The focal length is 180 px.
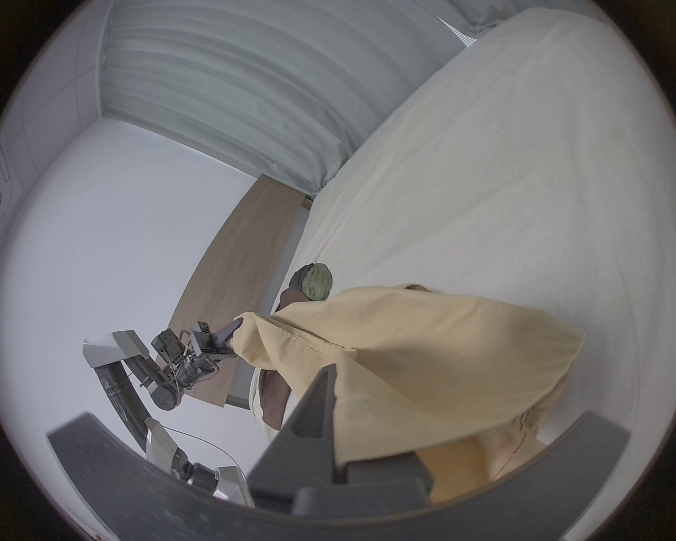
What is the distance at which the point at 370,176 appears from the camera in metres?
0.589

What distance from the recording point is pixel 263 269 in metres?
1.022

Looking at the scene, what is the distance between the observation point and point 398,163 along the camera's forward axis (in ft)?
1.471

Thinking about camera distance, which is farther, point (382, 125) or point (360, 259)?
point (382, 125)

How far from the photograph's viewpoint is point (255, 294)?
3.106 feet

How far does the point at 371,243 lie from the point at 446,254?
19.5 centimetres

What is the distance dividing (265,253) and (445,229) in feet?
3.352

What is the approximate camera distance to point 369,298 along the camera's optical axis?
17.5 cm

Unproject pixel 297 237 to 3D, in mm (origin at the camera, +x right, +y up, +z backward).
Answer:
(-280, 234, -1243)

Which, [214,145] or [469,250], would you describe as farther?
[214,145]

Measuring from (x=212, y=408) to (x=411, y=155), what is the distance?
125.8 cm

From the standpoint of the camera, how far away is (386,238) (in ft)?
1.178

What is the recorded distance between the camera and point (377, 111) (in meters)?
0.814

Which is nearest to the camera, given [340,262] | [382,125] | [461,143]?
[461,143]

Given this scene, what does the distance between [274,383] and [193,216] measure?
1.125 m

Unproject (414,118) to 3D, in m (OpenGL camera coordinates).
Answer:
(0.269, 0.533, -0.492)

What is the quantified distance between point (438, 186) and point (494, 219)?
0.140m

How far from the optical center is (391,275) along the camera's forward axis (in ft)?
0.989

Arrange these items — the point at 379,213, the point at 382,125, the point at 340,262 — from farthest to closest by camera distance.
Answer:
the point at 382,125, the point at 340,262, the point at 379,213

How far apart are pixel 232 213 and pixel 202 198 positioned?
28.7 cm

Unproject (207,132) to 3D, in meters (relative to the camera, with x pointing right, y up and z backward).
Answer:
(-0.958, 1.019, -0.955)

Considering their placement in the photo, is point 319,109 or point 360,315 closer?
point 360,315

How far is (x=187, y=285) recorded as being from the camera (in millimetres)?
784
